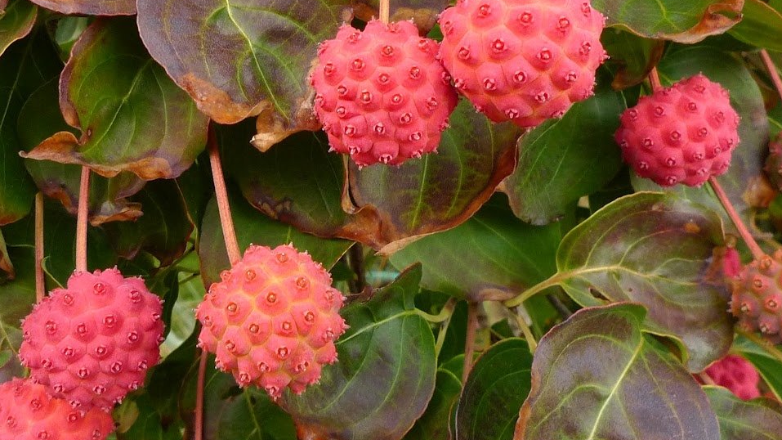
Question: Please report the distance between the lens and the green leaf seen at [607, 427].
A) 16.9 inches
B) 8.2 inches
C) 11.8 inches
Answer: B)

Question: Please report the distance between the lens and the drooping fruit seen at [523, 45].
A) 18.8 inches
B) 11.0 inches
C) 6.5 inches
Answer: C)

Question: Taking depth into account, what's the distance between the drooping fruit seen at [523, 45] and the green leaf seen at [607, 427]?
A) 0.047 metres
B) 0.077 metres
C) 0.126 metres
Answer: B)

